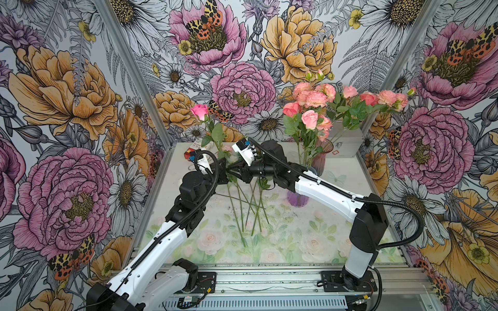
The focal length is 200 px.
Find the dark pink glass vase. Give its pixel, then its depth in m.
(319, 159), 0.982 m
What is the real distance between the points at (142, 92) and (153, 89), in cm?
5.9
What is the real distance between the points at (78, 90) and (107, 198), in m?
0.39
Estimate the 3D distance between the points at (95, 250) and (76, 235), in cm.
10.8
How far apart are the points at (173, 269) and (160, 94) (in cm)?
83.0
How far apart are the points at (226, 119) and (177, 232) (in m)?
0.76
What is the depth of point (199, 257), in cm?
81.6
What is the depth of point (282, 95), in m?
1.03
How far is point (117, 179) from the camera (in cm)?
81.3
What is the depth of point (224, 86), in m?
0.99
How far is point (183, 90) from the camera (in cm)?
99.9
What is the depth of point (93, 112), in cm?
68.9
